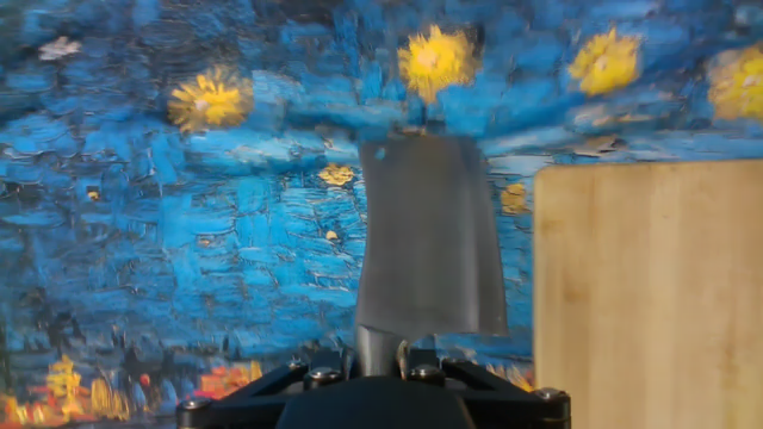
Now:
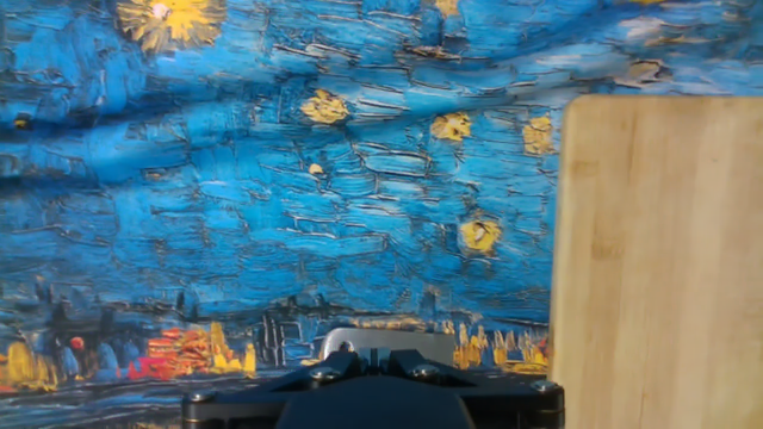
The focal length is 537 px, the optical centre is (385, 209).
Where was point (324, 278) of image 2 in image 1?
[341, 324]
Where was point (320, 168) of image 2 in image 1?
[335, 234]
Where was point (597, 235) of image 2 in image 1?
[568, 282]
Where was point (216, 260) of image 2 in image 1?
[253, 310]
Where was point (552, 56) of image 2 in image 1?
[521, 134]
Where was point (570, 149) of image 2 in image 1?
[539, 211]
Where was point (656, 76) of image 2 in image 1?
[612, 146]
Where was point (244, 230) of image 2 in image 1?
[275, 286]
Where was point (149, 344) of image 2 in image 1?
[202, 381]
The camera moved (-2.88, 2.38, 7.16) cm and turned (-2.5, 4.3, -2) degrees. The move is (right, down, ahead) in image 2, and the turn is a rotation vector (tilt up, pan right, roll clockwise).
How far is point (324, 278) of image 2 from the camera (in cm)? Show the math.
In image 1: (341, 324)
Lens distortion: small
Without the rotation = (341, 324) rotated by (2.5, -4.3, 2) degrees = (297, 298)
Disparity in x = 297 − 324 = -27 px
Pixels from centre = 297 − 385 = -88 px
Depth = (focal length × move right − pixels from centre × move ahead) / disparity = (537 × (-2.88) − (-88) × 7.16) / (-27) = (-1546.56 − (-630.08)) / (-27) = -916.48 / (-27) = 33.9 cm
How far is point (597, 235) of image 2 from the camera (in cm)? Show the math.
In image 1: (568, 282)
Lens distortion: small
Without the rotation = (568, 282) rotated by (2.5, -4.3, 2) degrees = (521, 262)
Disparity in x = 521 − 597 = -76 px
Pixels from centre = 521 − 385 = 136 px
Depth = (focal length × move right − pixels from centre × move ahead) / disparity = (537 × (-2.88) − 136 × 7.16) / (-76) = (-1546.56 − 973.76) / (-76) = -2520.32 / (-76) = 33.2 cm
